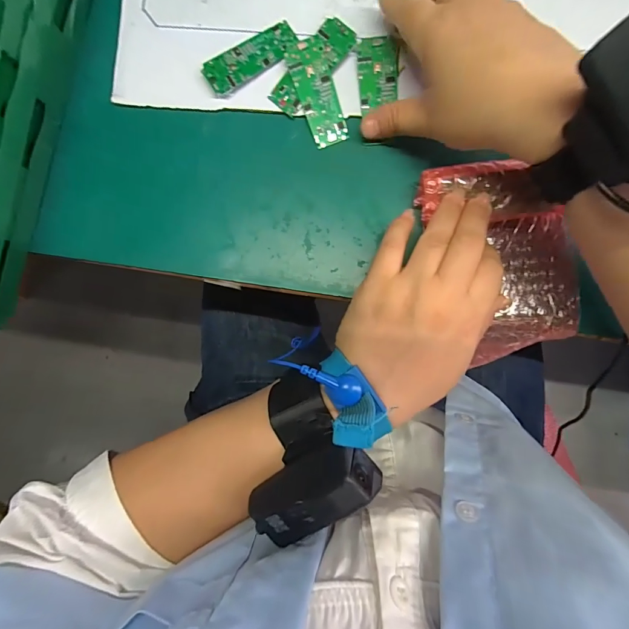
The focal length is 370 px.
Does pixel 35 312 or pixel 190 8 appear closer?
pixel 190 8

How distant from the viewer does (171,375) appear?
1088mm

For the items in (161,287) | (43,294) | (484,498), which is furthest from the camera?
(161,287)

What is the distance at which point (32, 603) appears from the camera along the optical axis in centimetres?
19.5

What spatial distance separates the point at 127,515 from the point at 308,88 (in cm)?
30.3

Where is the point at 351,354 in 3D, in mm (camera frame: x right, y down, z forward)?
(22, 23, 215)

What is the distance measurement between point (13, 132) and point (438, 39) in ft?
0.886

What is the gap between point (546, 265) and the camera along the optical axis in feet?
0.819

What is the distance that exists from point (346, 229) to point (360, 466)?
160 millimetres

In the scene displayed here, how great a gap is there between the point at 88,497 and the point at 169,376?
90.2 cm

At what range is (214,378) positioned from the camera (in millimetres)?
467

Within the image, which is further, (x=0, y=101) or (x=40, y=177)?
(x=40, y=177)

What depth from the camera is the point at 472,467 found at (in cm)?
22.1

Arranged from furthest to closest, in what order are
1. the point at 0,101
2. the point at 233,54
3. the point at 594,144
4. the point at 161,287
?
the point at 161,287 > the point at 233,54 > the point at 0,101 > the point at 594,144

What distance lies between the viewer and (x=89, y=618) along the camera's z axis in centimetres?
19.8

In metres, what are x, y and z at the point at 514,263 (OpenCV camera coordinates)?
(0.140, -0.036, 0.252)

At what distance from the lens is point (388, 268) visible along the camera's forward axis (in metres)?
0.213

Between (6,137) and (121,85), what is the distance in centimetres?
8.9

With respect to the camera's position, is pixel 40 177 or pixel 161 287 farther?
pixel 161 287

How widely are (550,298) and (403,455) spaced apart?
0.149m

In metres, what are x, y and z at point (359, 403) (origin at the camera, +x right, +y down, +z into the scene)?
(0.025, 0.048, 0.204)

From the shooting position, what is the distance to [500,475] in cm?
21.2

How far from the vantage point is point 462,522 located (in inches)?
7.24
